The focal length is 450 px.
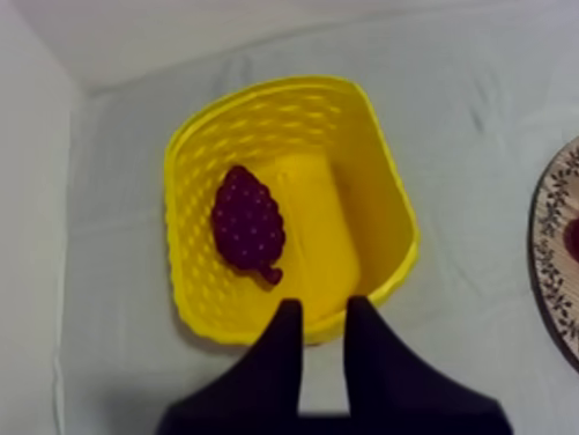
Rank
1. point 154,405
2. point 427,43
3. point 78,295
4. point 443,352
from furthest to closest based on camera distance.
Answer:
1. point 427,43
2. point 78,295
3. point 154,405
4. point 443,352

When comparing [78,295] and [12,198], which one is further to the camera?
[78,295]

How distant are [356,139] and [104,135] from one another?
1.201ft

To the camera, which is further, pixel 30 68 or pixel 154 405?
pixel 30 68

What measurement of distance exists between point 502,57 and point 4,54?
2.074 ft

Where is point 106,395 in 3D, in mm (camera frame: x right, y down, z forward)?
(-200, 191, 429)

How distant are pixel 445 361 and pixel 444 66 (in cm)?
35.3

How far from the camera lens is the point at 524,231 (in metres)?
0.409

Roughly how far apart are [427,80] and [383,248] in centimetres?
24.1

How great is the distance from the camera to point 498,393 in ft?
1.156

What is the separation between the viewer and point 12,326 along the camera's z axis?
40.8 centimetres

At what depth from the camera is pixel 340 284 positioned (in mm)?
426

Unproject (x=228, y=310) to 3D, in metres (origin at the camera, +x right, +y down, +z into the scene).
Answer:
(-0.056, 0.085, 0.400)

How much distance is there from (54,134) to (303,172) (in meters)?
0.357

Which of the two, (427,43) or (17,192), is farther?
(427,43)

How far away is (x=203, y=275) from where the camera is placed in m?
0.397

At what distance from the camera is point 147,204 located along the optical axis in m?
0.520

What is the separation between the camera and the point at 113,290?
1.579 ft

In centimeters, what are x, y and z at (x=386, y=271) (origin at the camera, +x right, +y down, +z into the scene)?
(7.7, 4.3, 34.8)

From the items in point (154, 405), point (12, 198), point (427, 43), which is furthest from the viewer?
point (427, 43)

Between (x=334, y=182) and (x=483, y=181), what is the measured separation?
16.1cm

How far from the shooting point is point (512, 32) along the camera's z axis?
515 mm

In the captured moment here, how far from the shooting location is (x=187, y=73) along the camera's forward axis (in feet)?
1.962
